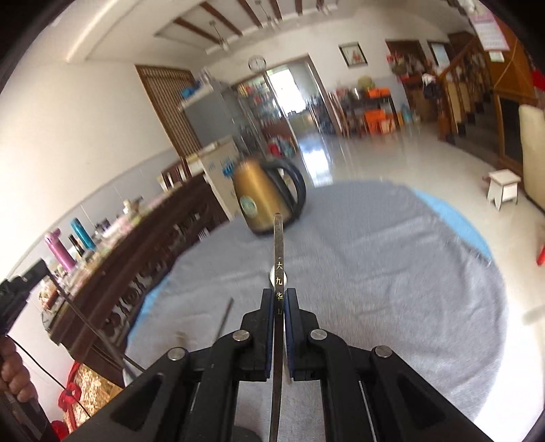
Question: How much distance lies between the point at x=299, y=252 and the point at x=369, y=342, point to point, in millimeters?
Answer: Roughly 262 mm.

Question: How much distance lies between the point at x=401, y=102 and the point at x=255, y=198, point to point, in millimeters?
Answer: Roughly 4777 mm.

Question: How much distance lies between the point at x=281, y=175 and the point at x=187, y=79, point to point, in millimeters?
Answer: Roughly 3796 mm.

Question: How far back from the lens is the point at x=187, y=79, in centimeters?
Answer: Roughly 266.2 cm.

